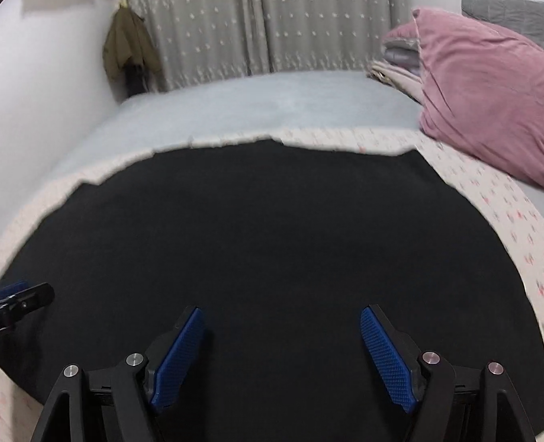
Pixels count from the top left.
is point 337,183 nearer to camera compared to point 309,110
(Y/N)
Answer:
Y.
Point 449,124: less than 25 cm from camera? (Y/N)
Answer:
N.
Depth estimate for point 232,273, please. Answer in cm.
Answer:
17.4 cm.
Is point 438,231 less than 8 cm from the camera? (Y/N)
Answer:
N.
